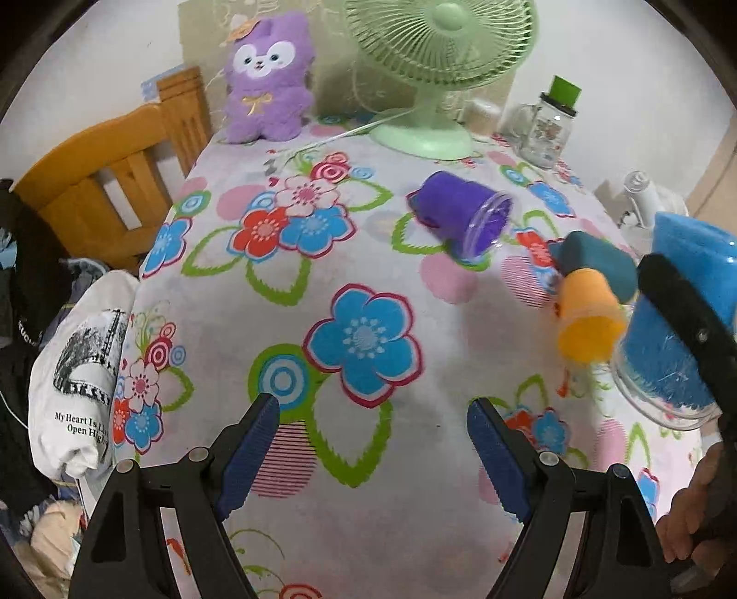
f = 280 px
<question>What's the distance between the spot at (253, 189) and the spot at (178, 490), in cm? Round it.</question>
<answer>32 cm</answer>
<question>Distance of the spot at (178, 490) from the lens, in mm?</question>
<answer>52 mm</answer>
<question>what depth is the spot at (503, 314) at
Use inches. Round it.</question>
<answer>9 in</answer>
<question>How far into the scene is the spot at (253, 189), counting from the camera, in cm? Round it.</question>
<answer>28 cm</answer>
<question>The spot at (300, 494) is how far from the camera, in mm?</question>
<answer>151 mm</answer>
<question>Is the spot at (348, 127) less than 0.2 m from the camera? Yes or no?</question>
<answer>no</answer>
